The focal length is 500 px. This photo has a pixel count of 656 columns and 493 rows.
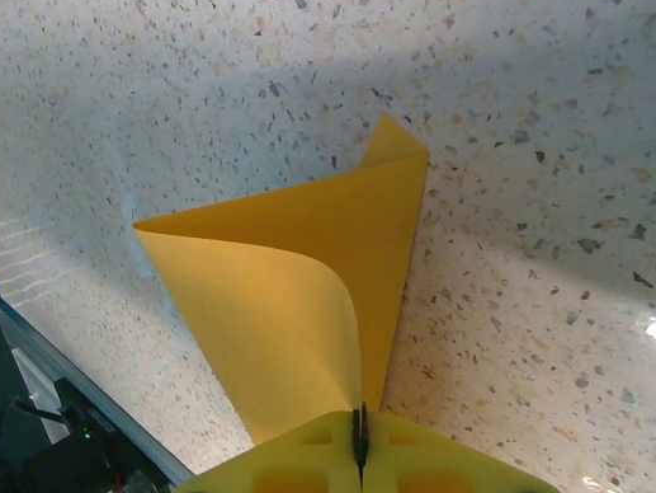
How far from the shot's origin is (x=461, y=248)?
0.12m

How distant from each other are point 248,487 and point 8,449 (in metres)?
0.83

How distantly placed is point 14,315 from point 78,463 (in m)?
0.26

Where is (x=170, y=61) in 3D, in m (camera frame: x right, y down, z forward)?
(-0.056, -0.066, 0.182)

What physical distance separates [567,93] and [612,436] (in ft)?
0.26

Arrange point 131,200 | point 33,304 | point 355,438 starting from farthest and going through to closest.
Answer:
point 33,304 → point 131,200 → point 355,438

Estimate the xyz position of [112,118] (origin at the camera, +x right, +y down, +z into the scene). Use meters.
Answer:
(-0.098, -0.058, 0.231)

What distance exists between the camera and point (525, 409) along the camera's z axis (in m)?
0.13

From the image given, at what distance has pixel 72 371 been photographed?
0.48 metres

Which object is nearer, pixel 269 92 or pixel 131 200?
pixel 269 92

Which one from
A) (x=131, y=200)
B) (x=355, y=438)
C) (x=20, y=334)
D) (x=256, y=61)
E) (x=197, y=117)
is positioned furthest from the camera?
(x=20, y=334)

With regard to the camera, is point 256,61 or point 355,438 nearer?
point 355,438

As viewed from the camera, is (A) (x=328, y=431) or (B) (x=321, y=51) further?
(B) (x=321, y=51)

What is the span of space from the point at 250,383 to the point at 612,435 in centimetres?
9.7

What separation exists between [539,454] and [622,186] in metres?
0.08

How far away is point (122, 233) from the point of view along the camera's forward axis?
271 mm

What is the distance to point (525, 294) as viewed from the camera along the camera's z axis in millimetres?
115

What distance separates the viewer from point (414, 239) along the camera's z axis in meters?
0.13

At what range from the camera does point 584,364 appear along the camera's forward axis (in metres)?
0.11

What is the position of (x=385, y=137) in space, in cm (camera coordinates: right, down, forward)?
(1.5, -2.8, 12.7)

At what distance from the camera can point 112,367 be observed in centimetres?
38.1

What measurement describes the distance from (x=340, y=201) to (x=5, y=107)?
31.2 cm

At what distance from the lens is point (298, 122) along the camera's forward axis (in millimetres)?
147
